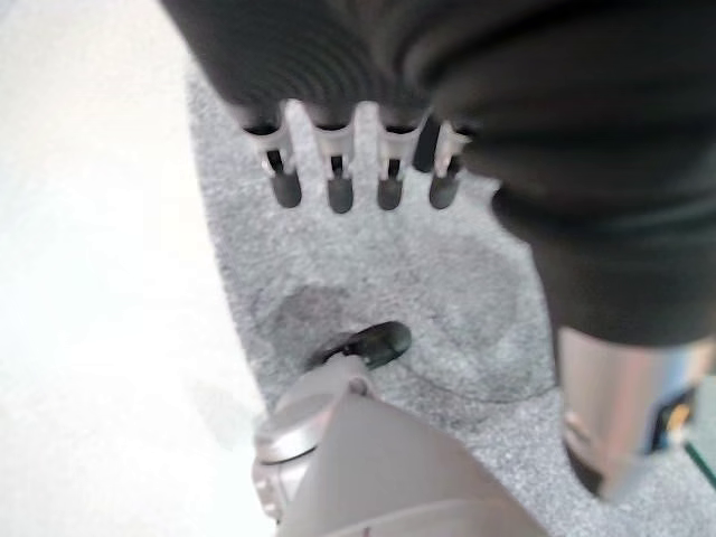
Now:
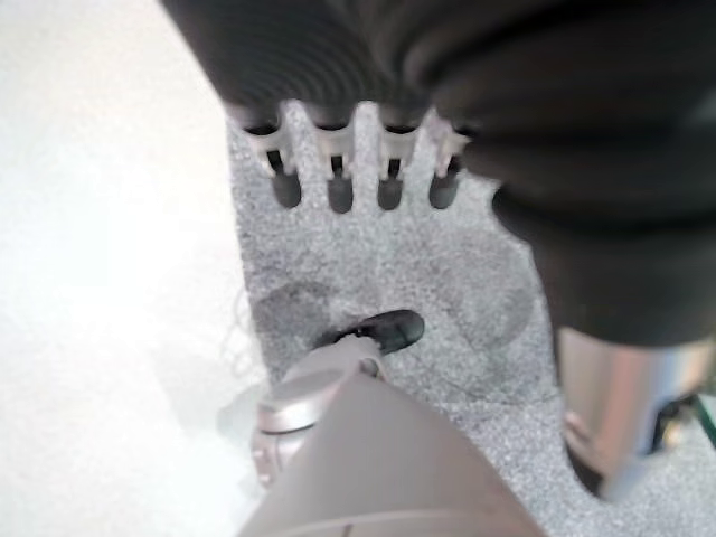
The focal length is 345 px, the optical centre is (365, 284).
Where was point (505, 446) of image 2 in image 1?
[504, 445]
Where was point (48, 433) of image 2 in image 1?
[60, 479]
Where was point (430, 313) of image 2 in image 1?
[415, 322]
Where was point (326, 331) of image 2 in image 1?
[315, 352]
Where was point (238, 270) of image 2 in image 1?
[225, 301]
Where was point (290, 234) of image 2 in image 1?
[271, 260]
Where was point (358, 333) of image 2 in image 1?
[346, 352]
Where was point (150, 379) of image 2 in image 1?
[151, 417]
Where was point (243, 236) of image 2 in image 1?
[226, 268]
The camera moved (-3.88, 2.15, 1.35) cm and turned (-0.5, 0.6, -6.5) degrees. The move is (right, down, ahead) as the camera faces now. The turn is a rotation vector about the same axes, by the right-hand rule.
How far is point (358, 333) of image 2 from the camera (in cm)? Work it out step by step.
In image 1: (346, 352)
Lens distortion: small
Without the rotation = (346, 352) rotated by (0.5, -0.6, 6.5) degrees = (335, 346)
Shift in x = 335 - 358 = -23 px
Pixels from centre = 335 - 365 = -30 px
Depth = (focal length × move right - pixels from centre × move ahead) / shift = (345 × (-3.88) - (-30) × 1.35) / (-23) = (-1338.6 - (-40.5)) / (-23) = -1298.1 / (-23) = 56.4 cm
